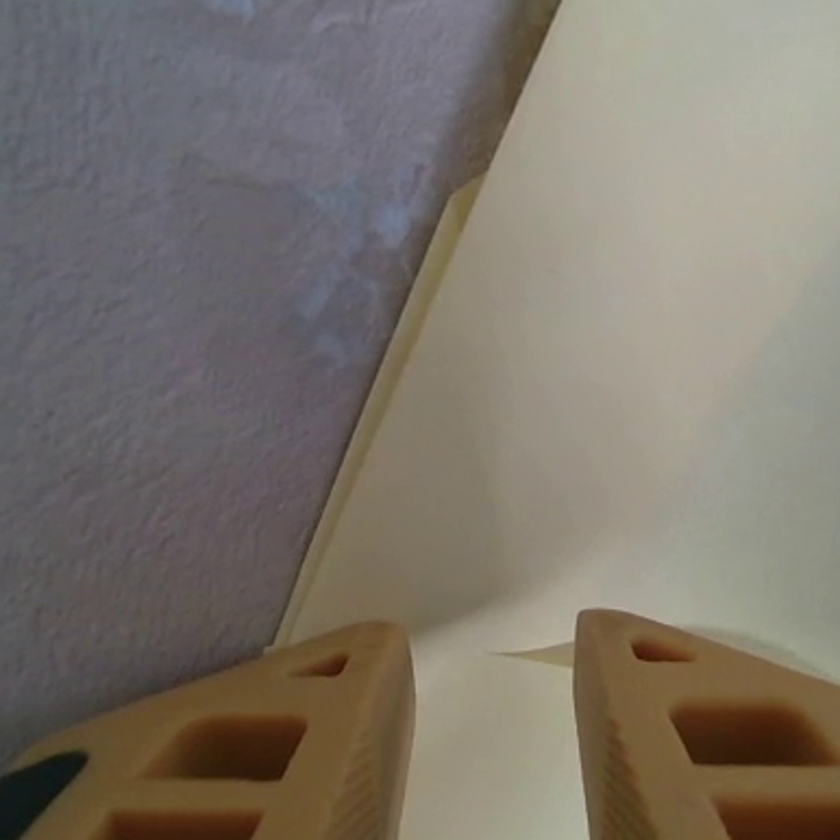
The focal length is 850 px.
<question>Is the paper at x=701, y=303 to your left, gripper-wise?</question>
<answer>No</answer>
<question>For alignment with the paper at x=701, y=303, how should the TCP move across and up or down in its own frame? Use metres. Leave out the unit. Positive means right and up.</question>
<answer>(0.028, 0.028)</answer>
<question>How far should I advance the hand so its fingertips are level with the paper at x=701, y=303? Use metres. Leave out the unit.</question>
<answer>0.031</answer>
